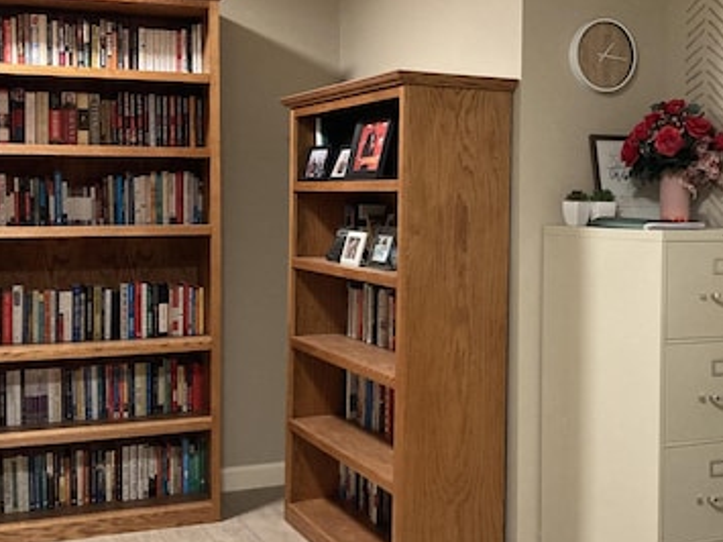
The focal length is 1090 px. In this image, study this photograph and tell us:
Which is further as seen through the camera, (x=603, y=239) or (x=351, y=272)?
(x=351, y=272)

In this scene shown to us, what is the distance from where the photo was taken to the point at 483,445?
346cm

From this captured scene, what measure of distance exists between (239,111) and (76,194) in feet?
2.60

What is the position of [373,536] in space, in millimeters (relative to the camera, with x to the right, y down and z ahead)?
(46, 945, 3917)

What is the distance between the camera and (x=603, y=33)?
11.3 feet

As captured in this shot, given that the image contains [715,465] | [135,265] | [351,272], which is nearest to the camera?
[715,465]

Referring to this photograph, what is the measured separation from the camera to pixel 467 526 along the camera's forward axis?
3456 millimetres

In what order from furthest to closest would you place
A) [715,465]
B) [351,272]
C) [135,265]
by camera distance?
[135,265] → [351,272] → [715,465]

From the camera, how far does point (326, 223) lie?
4332 millimetres

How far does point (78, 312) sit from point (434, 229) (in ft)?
5.62

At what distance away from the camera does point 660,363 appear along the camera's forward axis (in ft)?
9.42

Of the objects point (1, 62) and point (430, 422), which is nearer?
point (430, 422)

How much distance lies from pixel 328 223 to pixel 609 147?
1.29m

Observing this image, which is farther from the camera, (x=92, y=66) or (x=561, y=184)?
(x=92, y=66)

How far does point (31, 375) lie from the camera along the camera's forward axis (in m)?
4.34

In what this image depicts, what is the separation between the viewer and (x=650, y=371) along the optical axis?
2.91 meters

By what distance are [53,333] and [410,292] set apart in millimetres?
1696

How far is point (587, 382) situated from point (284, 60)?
2282 mm

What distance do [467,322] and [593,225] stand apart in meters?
0.50

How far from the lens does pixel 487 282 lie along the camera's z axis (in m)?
3.43

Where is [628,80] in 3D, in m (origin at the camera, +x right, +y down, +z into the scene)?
(0.87, -0.62, 3.49)

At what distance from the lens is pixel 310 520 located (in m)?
4.17

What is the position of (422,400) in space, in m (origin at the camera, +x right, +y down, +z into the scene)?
(0.19, 0.40, 3.36)
